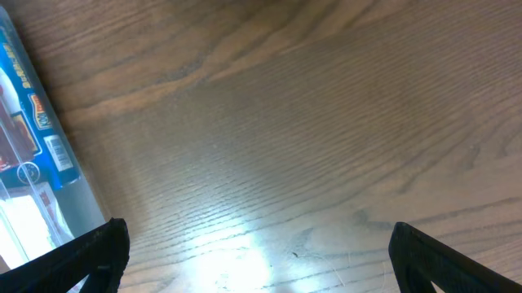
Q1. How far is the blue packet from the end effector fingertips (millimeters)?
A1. approximately 247 millimeters

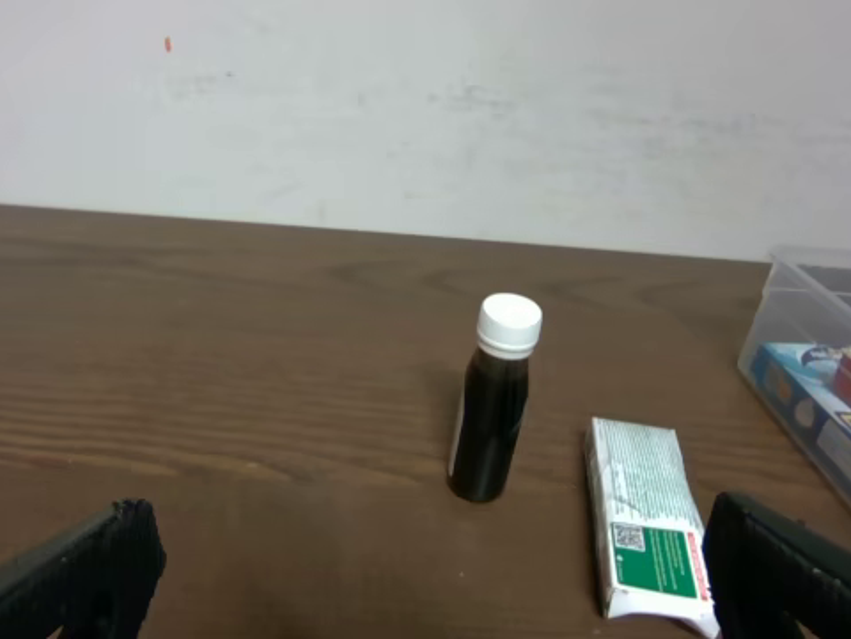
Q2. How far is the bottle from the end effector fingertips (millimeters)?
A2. approximately 190 millimeters

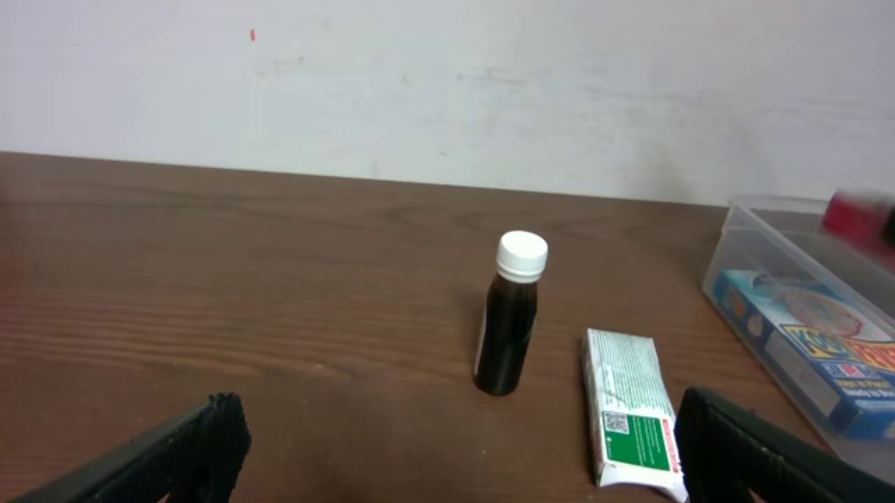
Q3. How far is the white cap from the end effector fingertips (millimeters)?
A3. approximately 185 millimeters

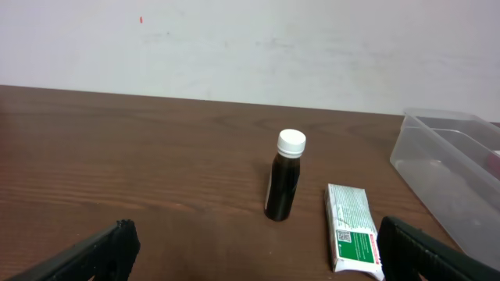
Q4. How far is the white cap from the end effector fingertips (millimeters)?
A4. approximately 185 millimeters

